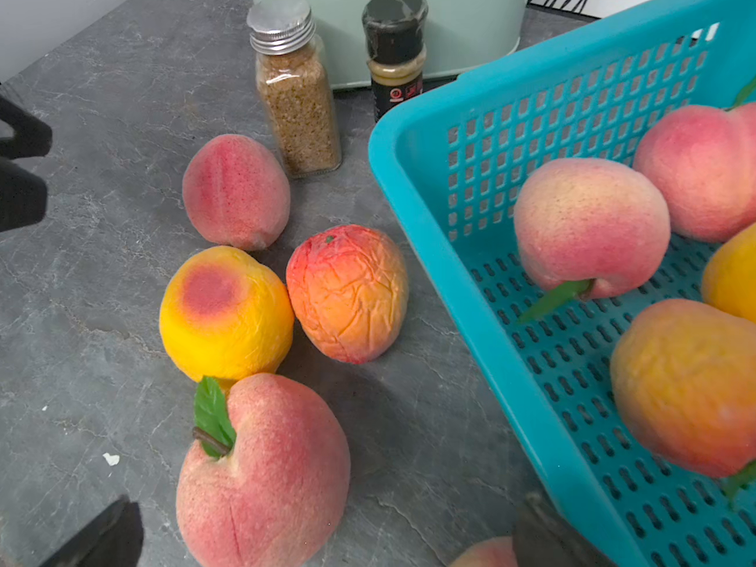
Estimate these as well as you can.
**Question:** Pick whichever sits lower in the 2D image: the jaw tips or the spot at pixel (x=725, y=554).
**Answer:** the spot at pixel (x=725, y=554)

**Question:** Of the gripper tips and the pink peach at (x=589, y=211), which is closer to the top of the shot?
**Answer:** the pink peach at (x=589, y=211)

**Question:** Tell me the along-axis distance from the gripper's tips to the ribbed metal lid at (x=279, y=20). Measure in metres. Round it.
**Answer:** 0.21 m

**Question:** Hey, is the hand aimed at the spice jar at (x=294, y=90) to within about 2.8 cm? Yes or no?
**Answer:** no

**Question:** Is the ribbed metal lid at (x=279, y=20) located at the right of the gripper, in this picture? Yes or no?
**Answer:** no

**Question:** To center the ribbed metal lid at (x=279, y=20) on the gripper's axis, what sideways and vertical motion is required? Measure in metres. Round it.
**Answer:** 0.03 m left, 0.10 m up

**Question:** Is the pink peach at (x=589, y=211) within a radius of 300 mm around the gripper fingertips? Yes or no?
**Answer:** yes

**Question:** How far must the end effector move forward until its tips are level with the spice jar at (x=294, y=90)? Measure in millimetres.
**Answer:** 219 mm

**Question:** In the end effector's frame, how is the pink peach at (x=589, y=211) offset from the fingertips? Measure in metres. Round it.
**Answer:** 0.13 m right, 0.02 m up, 0.12 m forward

